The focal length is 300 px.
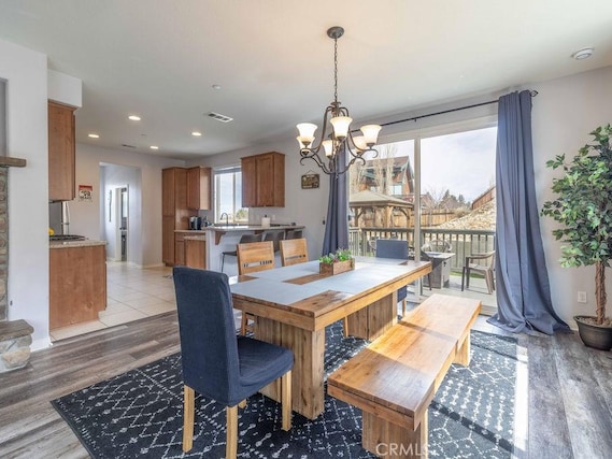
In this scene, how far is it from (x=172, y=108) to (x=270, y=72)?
176cm

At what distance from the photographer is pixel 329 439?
164 centimetres

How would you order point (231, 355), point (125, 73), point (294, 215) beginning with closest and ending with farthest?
point (231, 355), point (125, 73), point (294, 215)

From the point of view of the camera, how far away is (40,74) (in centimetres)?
274

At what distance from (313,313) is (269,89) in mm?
2945

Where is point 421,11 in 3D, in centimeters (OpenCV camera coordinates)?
(84, -160, 222)

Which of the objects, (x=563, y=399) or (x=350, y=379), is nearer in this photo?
(x=350, y=379)

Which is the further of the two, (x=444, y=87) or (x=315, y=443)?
(x=444, y=87)

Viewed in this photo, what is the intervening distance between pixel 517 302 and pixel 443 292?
1.02 meters

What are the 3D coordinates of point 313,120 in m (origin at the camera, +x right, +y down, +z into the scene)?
(0.11, -1.68, 4.67)

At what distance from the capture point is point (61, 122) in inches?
126

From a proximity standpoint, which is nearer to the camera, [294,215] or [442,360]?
[442,360]

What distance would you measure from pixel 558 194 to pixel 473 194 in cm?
87

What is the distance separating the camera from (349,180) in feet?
15.9

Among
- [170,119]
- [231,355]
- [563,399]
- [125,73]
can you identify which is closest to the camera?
[231,355]

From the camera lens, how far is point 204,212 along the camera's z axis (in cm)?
738

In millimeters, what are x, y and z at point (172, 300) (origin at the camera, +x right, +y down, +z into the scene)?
(-1917, 1018, 4299)

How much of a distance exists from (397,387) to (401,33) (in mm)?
2601

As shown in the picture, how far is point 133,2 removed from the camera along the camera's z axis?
2097 mm

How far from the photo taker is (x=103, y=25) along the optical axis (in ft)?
7.71

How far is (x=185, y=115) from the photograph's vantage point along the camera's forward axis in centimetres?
441

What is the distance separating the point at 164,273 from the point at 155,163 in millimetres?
2715

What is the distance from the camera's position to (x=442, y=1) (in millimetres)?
2118
